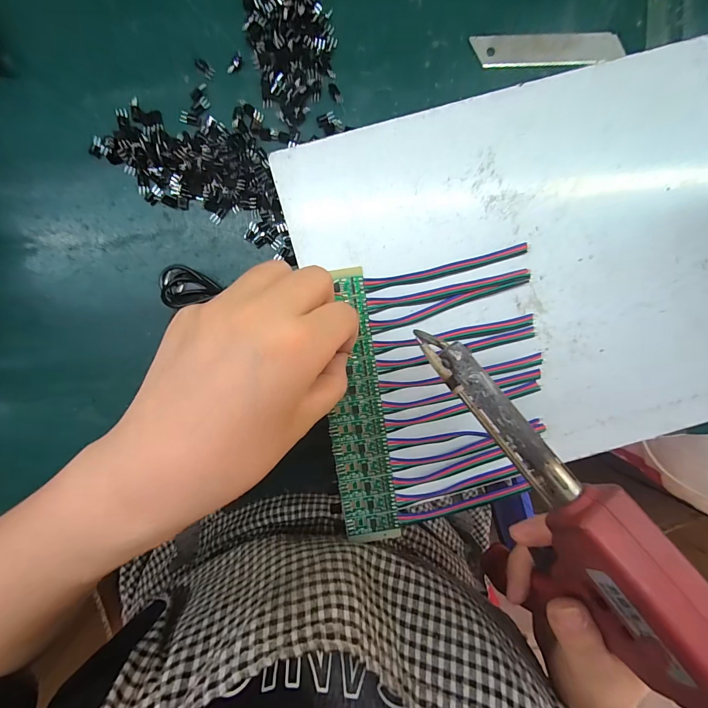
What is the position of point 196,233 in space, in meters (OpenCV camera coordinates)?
(-0.101, -0.078, 0.231)

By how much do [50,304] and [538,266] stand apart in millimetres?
305

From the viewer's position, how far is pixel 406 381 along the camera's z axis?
0.700 ft

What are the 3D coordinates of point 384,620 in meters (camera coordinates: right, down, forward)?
(0.015, 0.132, 0.176)

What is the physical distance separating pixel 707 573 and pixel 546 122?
119.0 cm

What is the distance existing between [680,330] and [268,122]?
0.283 metres

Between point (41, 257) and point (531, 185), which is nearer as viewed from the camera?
point (531, 185)

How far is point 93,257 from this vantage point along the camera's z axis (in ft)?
0.752

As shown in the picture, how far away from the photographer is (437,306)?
0.209 meters

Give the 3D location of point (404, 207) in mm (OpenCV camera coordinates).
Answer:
(29, -83, 202)

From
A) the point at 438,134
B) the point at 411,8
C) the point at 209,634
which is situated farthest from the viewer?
the point at 411,8

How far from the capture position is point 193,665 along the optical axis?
150mm

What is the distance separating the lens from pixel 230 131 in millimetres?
224

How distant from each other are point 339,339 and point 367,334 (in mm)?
57

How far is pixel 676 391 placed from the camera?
0.218 metres

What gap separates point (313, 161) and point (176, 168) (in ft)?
0.292

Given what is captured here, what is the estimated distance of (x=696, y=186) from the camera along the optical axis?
0.673ft

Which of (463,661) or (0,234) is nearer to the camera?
(463,661)

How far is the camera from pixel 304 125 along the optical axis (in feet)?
0.744

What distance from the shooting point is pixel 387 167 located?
7.81 inches

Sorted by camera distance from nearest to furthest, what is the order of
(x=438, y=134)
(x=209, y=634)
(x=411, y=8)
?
1. (x=209, y=634)
2. (x=438, y=134)
3. (x=411, y=8)

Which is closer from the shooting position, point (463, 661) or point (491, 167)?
point (463, 661)

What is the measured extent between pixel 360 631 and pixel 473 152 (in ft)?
0.808
